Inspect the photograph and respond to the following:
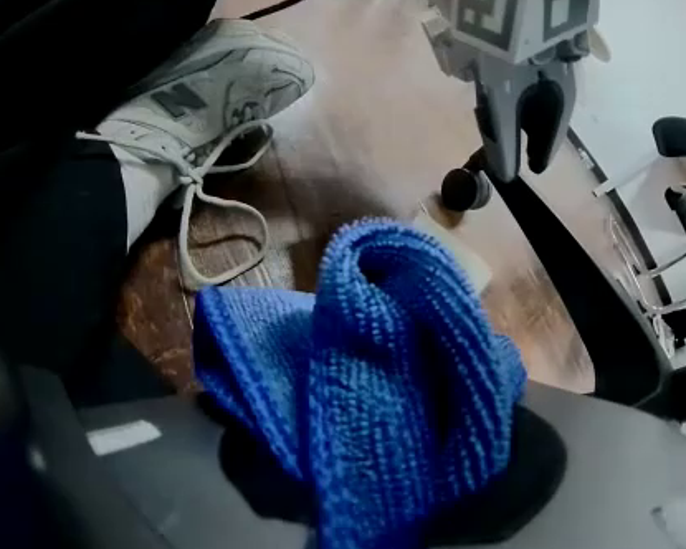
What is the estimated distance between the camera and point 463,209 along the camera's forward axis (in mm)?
297

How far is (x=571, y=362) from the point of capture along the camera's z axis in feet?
0.96

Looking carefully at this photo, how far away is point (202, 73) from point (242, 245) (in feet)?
0.44

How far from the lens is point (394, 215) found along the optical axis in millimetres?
274

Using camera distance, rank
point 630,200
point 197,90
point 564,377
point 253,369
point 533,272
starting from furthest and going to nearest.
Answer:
point 630,200, point 533,272, point 564,377, point 197,90, point 253,369

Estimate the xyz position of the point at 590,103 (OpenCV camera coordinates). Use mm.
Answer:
(2063, -1433, 1124)

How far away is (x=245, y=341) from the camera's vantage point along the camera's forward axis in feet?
0.26

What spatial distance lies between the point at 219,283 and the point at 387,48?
740 mm

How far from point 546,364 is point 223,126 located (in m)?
0.46

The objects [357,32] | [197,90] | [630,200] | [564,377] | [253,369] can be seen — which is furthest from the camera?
[630,200]

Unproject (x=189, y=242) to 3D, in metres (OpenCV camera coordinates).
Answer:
(-0.121, -0.022, 0.187)

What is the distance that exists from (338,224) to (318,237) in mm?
27

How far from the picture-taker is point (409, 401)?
0.213ft

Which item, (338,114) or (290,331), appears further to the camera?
(338,114)

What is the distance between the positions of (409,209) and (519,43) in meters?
0.22

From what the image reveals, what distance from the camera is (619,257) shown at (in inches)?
28.34

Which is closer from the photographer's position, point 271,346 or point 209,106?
point 271,346

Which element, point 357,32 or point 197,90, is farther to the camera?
point 357,32

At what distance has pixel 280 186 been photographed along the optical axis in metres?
0.23

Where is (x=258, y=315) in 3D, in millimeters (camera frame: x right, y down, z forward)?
(-28, 14, 84)

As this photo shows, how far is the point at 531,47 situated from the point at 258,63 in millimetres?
195

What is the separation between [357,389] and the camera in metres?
0.07

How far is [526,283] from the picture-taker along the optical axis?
1.053 feet
